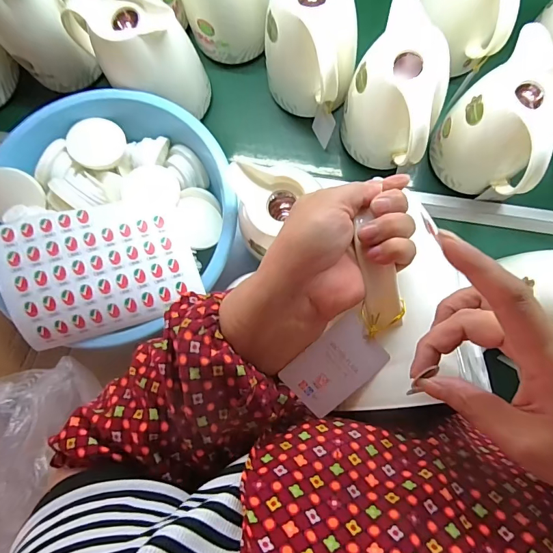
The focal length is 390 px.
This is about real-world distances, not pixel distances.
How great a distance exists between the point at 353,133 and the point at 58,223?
17.81 inches

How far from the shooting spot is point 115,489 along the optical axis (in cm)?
25.3

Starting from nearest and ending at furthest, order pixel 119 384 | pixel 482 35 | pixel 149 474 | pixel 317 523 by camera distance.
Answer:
pixel 317 523 < pixel 149 474 < pixel 119 384 < pixel 482 35

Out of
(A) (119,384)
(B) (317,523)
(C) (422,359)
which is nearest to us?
(B) (317,523)

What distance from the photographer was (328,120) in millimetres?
644

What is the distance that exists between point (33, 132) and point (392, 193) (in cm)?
54.5

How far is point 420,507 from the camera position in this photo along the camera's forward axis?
0.714 ft

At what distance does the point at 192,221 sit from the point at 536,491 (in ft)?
1.60

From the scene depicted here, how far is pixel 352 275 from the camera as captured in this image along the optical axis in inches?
10.24

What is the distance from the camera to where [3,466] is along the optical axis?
17.97 inches

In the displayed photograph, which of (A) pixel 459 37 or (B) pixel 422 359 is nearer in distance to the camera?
(B) pixel 422 359

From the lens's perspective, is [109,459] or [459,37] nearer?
[109,459]

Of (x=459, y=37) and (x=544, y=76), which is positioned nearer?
(x=544, y=76)

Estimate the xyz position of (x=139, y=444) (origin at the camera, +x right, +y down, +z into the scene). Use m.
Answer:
(-0.094, 0.117, 0.267)

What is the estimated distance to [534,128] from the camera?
0.48 m

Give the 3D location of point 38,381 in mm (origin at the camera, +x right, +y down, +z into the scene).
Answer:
(-303, 136, 503)

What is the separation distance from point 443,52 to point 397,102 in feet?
0.26

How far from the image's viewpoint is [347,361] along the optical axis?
27.5 cm

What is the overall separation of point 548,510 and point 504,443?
3.19 inches

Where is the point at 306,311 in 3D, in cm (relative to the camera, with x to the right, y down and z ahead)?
(2.0, 2.3, 25.2)

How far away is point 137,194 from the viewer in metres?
0.57

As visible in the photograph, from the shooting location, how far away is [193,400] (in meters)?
0.24

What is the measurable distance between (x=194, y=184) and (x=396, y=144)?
0.33 meters
